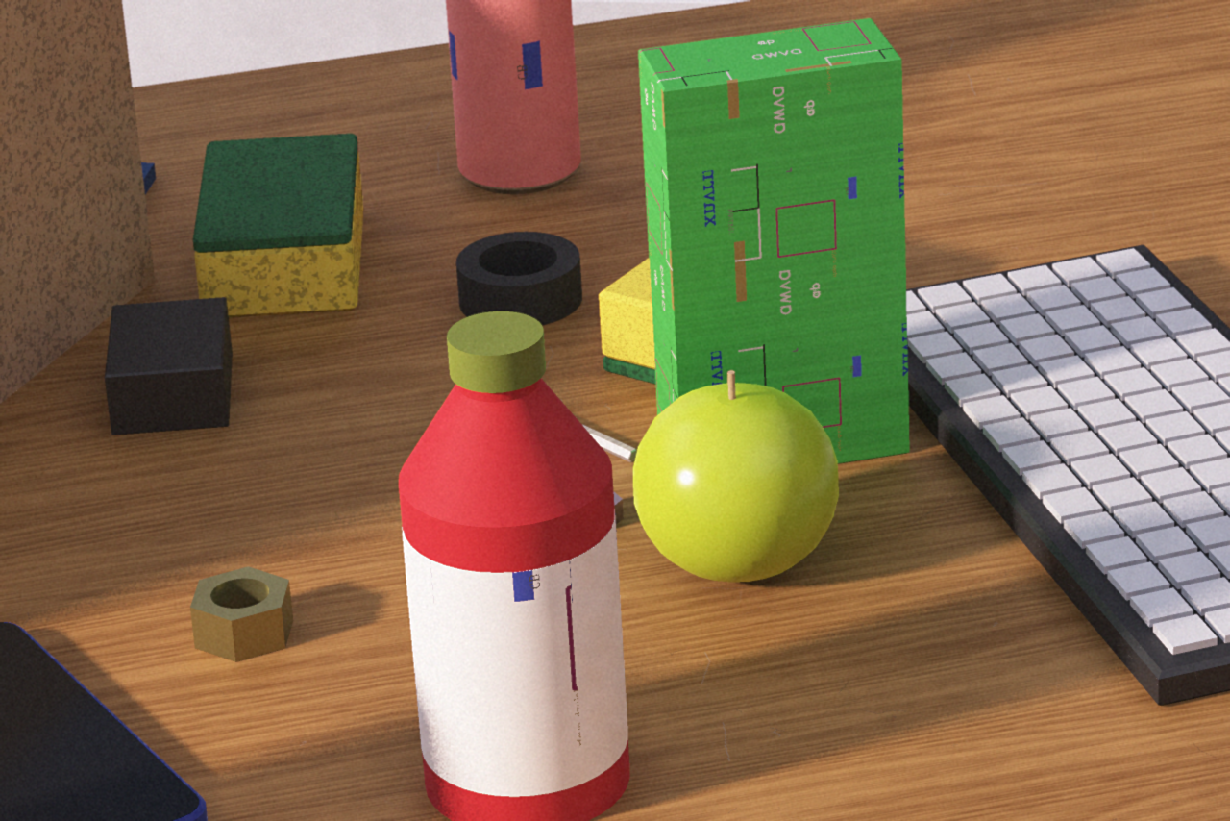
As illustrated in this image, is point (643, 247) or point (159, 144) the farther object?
point (159, 144)

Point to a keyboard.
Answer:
(1096, 443)

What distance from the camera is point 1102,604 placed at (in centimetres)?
138.7

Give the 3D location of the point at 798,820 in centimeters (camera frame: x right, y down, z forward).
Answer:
(5.9, 13.2, 130.4)

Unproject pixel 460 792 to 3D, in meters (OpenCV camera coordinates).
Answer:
(-0.050, 0.123, 1.305)

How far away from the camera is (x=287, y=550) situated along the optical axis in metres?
1.48

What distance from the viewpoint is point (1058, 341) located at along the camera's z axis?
1552 millimetres

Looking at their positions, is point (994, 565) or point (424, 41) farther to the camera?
point (424, 41)

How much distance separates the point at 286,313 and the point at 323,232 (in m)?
0.04

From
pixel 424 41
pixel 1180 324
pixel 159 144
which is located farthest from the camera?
pixel 424 41

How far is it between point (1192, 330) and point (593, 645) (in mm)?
370

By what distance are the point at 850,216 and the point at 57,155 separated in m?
0.33

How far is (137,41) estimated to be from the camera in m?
2.93

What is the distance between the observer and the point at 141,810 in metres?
1.31

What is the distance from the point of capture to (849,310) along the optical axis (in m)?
1.48

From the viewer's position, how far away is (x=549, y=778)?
129.6cm

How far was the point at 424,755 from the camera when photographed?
1319 millimetres

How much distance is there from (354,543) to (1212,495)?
1.016 ft
